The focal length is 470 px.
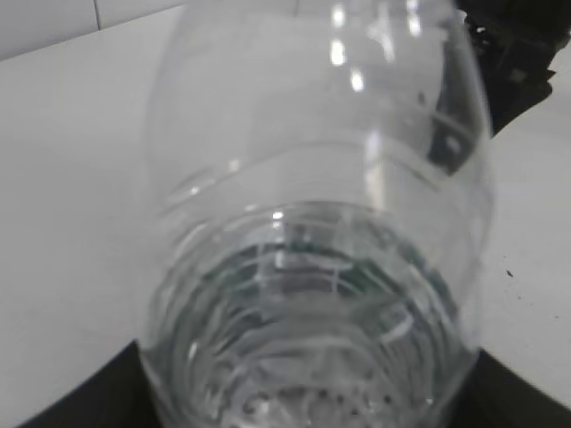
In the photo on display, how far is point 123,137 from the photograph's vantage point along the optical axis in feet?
0.926

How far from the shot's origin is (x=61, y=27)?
0.375 m

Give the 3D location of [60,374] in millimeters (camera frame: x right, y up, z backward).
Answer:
(-79, -56, -169)

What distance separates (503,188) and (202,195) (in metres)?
0.168

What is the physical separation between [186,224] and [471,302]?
0.135 m

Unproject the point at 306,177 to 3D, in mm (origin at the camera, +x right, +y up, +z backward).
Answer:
(12, 21, -264)

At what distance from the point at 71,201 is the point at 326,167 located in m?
0.137

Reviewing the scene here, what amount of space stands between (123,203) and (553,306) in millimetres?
204

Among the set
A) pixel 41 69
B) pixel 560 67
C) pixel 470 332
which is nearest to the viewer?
pixel 470 332

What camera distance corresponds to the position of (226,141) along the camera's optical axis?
288 millimetres

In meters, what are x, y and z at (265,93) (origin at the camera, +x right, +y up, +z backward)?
(-0.014, 0.087, -0.336)

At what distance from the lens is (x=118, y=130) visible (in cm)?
28.7

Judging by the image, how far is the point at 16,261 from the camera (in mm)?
207

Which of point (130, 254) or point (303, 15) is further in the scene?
point (303, 15)

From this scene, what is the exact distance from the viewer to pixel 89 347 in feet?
0.580

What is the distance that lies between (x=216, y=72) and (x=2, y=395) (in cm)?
25.7

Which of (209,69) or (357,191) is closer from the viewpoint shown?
(357,191)

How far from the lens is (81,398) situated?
0.080 meters

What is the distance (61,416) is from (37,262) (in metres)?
0.151

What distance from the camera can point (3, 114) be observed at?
29.7cm

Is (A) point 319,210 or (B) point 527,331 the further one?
(A) point 319,210

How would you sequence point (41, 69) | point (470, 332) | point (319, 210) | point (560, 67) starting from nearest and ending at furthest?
point (470, 332) → point (319, 210) → point (41, 69) → point (560, 67)

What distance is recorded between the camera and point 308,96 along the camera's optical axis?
0.337 m
